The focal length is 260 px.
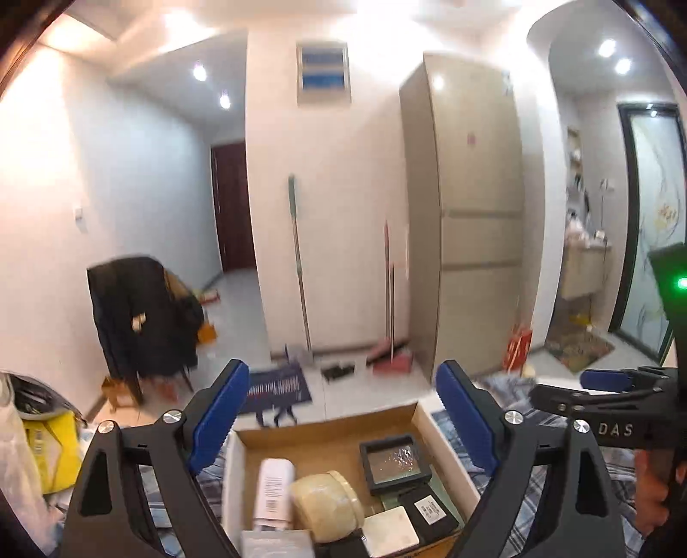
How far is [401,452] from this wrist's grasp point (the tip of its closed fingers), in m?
0.216

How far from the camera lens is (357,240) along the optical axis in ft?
5.086

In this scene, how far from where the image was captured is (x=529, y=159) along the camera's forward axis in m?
1.187

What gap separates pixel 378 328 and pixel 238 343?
1121 mm

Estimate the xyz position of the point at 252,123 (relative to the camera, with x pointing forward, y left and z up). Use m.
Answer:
(1.272, 0.535, 0.982)

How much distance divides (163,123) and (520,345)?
3.872 metres

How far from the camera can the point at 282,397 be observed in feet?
4.535

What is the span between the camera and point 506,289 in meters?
1.231

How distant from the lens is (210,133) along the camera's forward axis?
334.2 centimetres

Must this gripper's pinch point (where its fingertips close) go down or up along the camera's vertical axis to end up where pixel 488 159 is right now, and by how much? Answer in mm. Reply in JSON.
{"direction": "up", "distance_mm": 649}

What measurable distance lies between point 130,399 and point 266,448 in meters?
1.579

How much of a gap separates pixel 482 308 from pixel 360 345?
0.866 metres

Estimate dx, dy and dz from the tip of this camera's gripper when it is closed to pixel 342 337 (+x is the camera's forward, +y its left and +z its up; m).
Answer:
(1.612, 0.001, -0.284)

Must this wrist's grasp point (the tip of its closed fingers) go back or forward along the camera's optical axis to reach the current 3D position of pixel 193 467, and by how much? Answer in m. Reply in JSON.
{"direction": "back", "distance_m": 0.071}

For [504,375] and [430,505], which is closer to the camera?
[430,505]

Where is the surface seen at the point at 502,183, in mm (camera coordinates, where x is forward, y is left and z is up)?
(1034, -772, 517)

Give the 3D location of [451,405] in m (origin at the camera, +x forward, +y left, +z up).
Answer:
(0.100, -0.047, -0.050)

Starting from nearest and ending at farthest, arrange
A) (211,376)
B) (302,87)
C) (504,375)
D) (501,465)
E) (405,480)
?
(501,465)
(405,480)
(504,375)
(302,87)
(211,376)

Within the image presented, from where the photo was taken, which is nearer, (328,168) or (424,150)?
(424,150)

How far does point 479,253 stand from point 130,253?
8.391 feet

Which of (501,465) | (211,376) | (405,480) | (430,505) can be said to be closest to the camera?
(501,465)

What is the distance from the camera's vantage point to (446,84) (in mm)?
863

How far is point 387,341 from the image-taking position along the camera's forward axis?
153.3 cm

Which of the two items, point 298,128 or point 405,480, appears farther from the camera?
point 298,128

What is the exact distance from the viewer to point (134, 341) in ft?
3.315

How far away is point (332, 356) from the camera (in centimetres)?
175.2

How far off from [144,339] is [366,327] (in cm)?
133.9
